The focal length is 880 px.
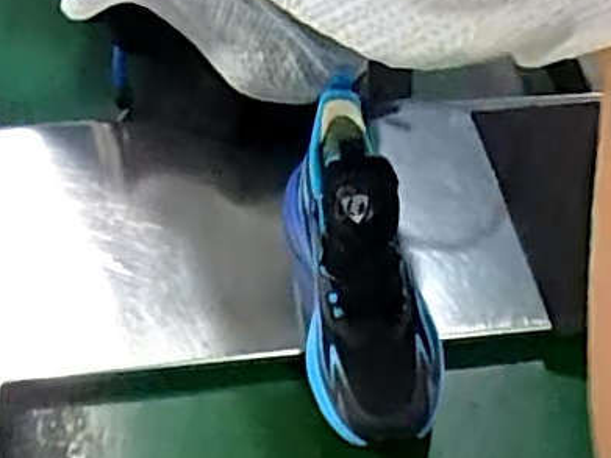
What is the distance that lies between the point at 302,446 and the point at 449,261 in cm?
19.1

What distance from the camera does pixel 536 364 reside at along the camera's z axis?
671 millimetres

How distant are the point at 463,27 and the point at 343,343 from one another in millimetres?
322

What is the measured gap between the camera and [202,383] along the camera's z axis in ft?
2.173

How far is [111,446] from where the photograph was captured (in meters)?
0.615

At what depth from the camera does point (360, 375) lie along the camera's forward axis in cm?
57.1

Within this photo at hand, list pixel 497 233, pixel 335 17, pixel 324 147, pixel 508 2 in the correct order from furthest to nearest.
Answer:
pixel 497 233 > pixel 324 147 > pixel 335 17 > pixel 508 2

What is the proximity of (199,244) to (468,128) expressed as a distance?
10.45 inches

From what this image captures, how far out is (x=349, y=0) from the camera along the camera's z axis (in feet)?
1.245

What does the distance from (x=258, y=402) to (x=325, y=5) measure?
34.4 centimetres

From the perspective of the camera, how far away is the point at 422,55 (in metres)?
0.335

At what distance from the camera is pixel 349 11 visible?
1.252ft

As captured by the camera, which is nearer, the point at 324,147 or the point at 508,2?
the point at 508,2

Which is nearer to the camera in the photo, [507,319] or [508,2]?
[508,2]

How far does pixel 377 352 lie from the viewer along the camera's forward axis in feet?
1.895

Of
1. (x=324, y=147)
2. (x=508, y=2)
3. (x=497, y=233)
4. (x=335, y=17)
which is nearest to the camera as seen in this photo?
(x=508, y=2)

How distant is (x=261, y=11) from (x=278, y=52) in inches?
1.77

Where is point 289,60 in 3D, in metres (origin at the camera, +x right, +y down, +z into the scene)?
(-0.012, -0.124, 0.645)

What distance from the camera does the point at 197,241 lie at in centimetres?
81.3

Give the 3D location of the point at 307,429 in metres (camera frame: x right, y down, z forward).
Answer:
(0.001, 0.148, 0.649)

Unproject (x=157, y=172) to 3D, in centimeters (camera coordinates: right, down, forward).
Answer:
(-14.1, -5.3, 83.2)

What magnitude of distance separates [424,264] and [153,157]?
0.285 m
